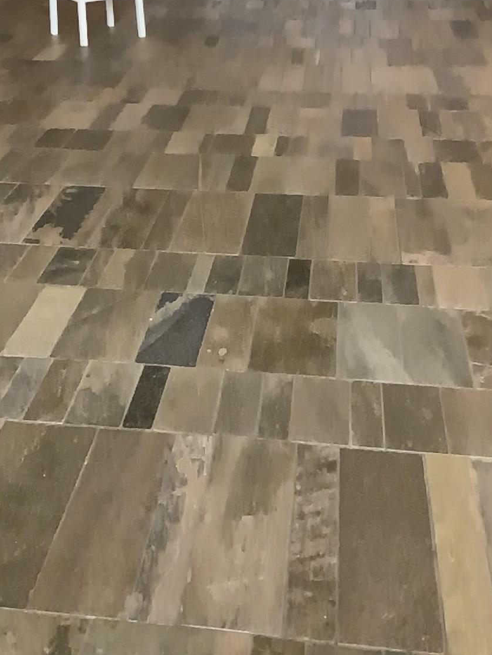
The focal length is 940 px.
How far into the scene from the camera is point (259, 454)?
7.67ft

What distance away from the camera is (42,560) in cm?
201

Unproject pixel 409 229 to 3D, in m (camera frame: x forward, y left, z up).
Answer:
(3.51, -0.61, 0.37)

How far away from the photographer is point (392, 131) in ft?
14.6

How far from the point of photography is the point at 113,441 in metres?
2.38

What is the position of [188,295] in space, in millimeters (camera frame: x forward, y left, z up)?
(3042, 186, 104)

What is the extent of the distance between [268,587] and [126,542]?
0.32 metres

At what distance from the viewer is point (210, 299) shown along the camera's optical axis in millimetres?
3018

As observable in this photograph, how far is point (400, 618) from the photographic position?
190 cm

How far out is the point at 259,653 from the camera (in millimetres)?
1807

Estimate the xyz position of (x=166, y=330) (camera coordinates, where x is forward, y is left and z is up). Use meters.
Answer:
(2.84, 0.24, -0.01)

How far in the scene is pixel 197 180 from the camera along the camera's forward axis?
154 inches

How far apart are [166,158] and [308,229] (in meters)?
0.95

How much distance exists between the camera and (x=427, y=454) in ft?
7.68
